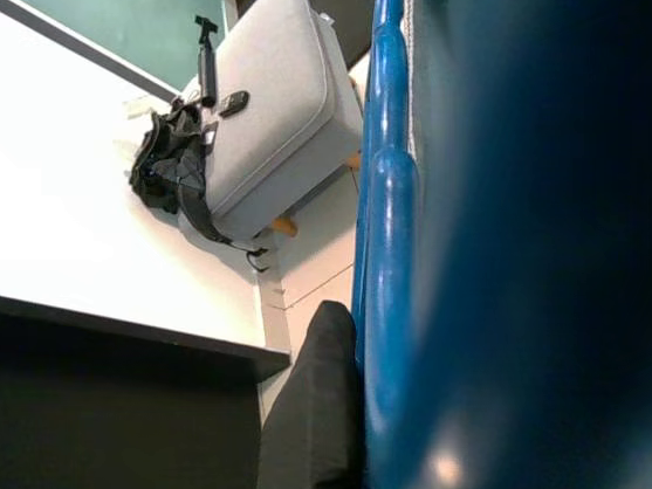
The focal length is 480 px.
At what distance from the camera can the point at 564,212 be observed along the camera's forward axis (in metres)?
0.080

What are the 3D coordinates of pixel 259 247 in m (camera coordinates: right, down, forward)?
(-0.181, 0.009, 1.293)

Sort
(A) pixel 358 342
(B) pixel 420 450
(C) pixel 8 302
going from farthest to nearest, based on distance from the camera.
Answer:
(C) pixel 8 302 → (A) pixel 358 342 → (B) pixel 420 450

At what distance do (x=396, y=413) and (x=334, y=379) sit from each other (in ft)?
0.041

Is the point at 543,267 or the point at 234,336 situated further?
the point at 234,336

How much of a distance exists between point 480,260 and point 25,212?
1.052 metres

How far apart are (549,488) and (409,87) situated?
0.246ft

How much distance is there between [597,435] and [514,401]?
11mm

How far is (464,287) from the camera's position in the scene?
7.8 cm

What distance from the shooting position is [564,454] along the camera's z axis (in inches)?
2.49

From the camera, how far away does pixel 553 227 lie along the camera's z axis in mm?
79

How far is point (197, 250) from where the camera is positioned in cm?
118.5

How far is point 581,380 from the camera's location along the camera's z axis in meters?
0.068

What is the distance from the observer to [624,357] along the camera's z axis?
0.069 metres

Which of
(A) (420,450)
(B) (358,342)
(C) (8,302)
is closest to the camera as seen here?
(A) (420,450)

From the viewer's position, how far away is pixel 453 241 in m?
0.083

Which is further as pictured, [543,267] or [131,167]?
[131,167]

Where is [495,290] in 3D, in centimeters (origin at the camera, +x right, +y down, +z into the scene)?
(2.7, 0.7, 7.6)

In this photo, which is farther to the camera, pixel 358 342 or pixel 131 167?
pixel 131 167

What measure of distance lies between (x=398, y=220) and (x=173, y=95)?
1.519 metres

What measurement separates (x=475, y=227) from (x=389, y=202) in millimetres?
16

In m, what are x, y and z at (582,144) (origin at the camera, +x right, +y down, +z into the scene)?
(0.045, -0.017, 0.083)

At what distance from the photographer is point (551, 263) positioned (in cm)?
7.6
